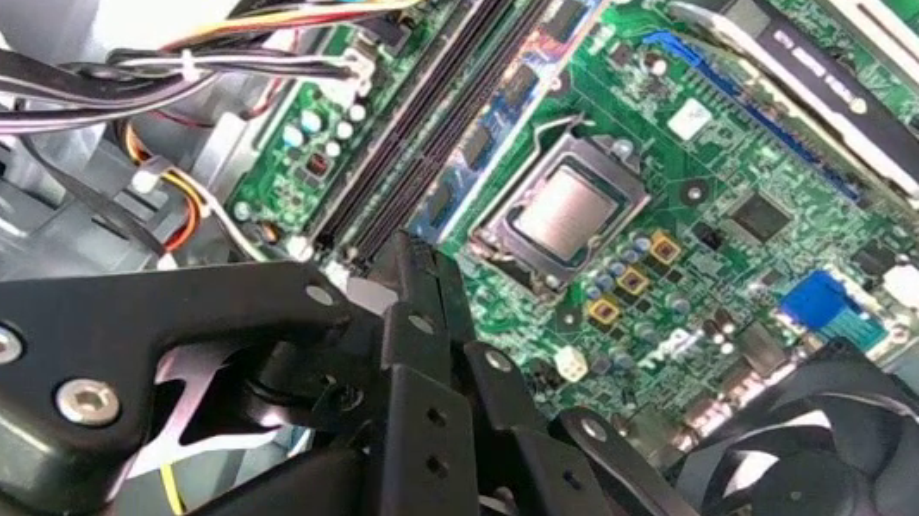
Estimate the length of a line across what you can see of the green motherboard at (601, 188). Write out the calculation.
Physical size ≈ 23.8 cm
Endpoints: (237, 188), (906, 188)
Size in the image = 906 - 237 = 669 px
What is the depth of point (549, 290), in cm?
30.4
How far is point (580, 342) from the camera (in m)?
0.320
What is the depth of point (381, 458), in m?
0.084
